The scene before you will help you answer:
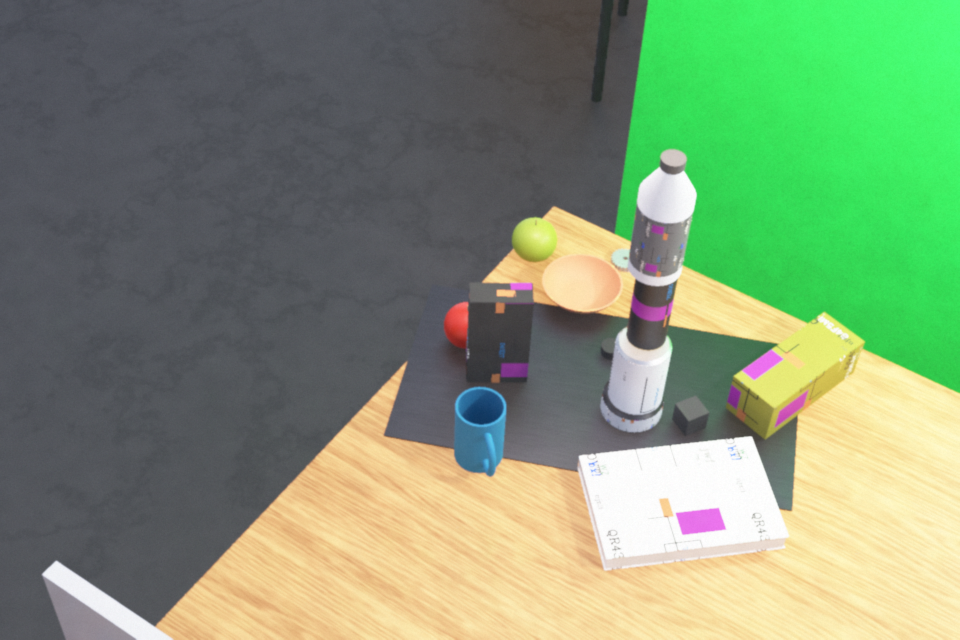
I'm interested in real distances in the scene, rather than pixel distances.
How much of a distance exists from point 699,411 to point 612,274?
290mm

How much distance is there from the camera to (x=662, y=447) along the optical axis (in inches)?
72.63

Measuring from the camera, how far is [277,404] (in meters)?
2.718

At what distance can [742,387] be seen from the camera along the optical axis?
187.7cm

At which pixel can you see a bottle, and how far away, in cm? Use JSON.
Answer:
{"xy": [662, 222], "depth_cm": 162.0}

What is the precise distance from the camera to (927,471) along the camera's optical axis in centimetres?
186.9

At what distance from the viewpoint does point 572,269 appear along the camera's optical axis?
6.857ft

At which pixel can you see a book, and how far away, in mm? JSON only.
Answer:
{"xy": [680, 503], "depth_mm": 1783}

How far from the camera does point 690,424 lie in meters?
1.877

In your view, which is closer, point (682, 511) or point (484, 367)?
point (682, 511)

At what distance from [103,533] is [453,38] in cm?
166.3

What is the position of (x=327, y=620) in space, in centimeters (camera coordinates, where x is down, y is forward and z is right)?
(36.7, 168.2, -18.6)

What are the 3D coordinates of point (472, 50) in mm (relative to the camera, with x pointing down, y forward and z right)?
(-692, 3535, -19)

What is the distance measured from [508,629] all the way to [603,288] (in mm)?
598

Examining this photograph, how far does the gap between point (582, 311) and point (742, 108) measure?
0.482m

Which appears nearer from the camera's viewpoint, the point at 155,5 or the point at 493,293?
the point at 493,293

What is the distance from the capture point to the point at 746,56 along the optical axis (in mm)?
2159

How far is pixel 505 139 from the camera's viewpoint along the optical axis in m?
3.297

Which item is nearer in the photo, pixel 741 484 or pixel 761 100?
pixel 741 484
